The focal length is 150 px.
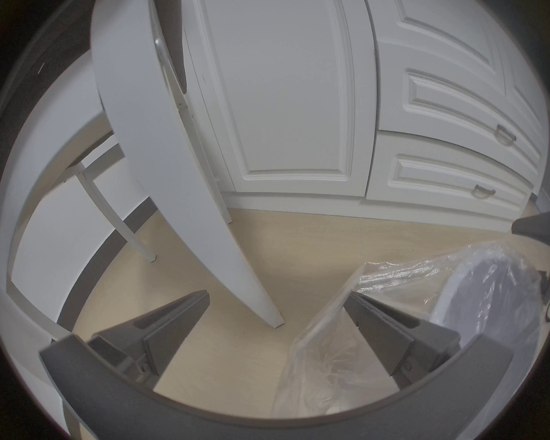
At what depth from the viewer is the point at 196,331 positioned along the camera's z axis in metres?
0.263

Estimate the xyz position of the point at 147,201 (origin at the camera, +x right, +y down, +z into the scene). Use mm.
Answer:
(-716, -109, 671)

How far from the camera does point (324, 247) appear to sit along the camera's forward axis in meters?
0.380

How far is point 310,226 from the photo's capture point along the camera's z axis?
17.49 inches

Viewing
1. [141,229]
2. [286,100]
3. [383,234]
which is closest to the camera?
[286,100]

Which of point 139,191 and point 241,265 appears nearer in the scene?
point 241,265

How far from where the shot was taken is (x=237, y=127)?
0.338m

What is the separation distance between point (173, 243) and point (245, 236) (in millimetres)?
296

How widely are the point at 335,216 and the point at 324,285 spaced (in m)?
0.233

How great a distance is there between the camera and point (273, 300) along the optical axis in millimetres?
302

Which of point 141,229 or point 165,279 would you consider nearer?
point 165,279

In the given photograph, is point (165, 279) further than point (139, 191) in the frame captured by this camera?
No

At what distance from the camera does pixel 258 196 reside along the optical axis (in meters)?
0.497

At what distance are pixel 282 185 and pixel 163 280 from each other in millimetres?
474

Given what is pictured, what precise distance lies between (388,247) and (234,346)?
43.5cm

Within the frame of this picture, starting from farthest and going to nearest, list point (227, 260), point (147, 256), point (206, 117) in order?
1. point (147, 256)
2. point (206, 117)
3. point (227, 260)

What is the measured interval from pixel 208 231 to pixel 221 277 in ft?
0.143

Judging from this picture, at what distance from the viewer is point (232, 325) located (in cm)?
26.9

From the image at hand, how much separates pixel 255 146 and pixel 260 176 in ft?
0.299

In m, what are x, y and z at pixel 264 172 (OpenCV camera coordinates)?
(-0.030, -0.139, 0.419)

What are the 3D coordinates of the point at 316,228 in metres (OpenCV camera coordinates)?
(0.126, 0.023, 0.434)

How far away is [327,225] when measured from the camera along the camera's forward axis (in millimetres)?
435

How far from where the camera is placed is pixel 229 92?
0.900 feet
